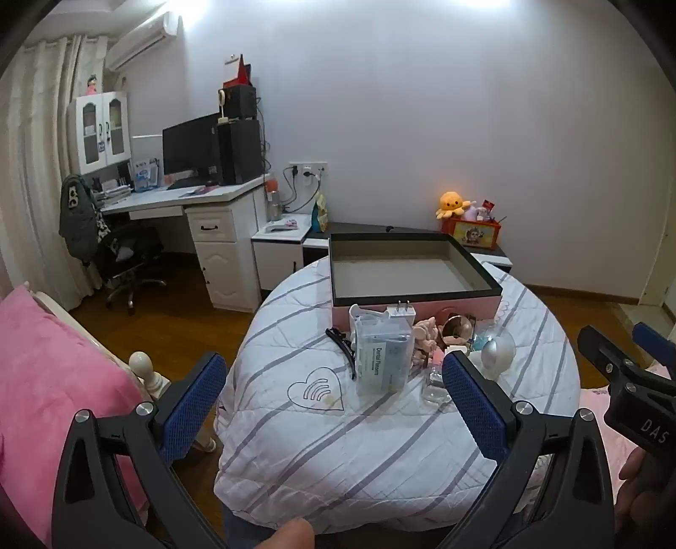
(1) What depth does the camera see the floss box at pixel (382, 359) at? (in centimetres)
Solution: 25.8 cm.
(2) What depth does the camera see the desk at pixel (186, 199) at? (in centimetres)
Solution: 115.8 cm.
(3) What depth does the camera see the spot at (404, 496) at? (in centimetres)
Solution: 17.1 cm.
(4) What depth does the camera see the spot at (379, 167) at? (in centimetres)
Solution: 142.8 cm.
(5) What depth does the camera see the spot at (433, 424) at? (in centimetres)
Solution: 23.7 cm.
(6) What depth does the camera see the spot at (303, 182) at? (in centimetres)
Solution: 154.8 cm.
